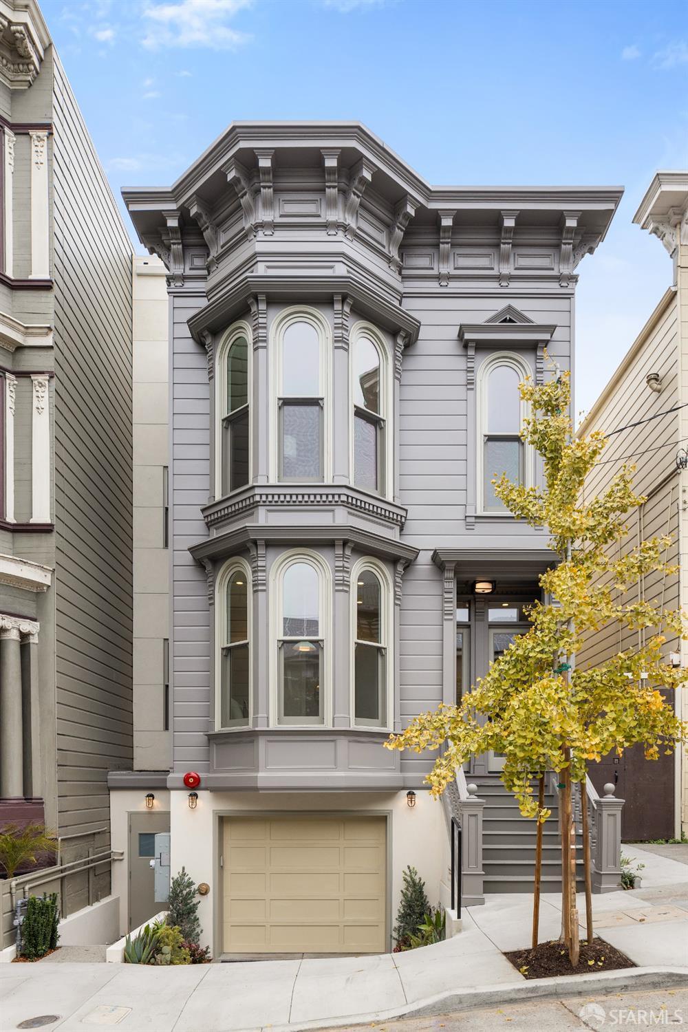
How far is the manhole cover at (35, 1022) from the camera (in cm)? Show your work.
Edges: (17, 1027), (60, 1017)
Physical size ≈ 37.5 cm
Apparent size = √((60 − 17)² + (1027 − 1017)²) = 44 px
Focal length ≈ 970 px
Depth = focal length × physical size ÷ apparent size = 970 × 37.5 ÷ 44 = 826.7 cm
